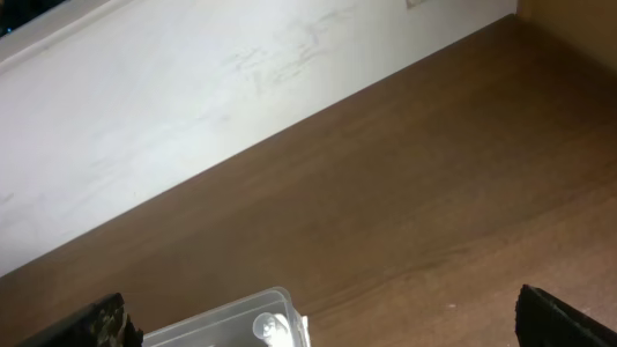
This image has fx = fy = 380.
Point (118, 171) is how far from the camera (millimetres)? It's roughly 758 millimetres from the lens.
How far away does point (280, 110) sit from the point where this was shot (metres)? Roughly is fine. Estimated at 0.78 metres.
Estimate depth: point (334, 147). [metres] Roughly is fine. Roughly 0.74 metres from the viewpoint.
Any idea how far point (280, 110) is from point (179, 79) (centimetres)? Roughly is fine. 21 centimetres
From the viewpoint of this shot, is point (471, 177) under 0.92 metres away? yes
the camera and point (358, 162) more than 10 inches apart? yes
